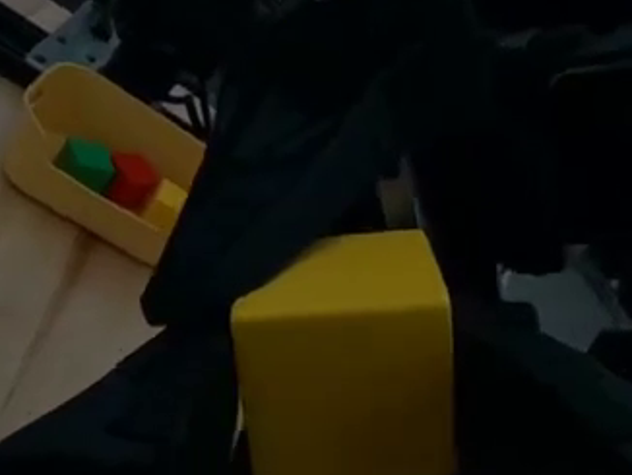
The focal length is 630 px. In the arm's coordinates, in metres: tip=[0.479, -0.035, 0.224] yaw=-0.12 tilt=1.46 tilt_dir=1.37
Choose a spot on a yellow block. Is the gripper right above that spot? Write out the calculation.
Yellow block: pixel (342, 357)
Spot straight below the gripper: (341, 321)
Offset right in the image ≈ -0.008 m
Offset up in the image ≈ -0.022 m
Image right, in the arm's axes = (cos(yaw), sin(yaw)) = (cos(-0.12), sin(-0.12)) = (0.993, -0.120)
Image up, in the arm's axes = (-sin(yaw), cos(yaw)) = (0.120, 0.993)
Move = offset right · image right + offset up · image up = -0.008 · (0.993, -0.120) + (-0.022) · (0.120, 0.993) = (-0.011, -0.021) m
Goal = tip + move = (0.479, -0.035) + (-0.011, -0.021) = (0.468, -0.056) m
Distance to move = √((-0.011)² + (-0.021)²) = 0.024 m
Lined up (within 0.02 m)? 0.024 ≥ 0.02, so no
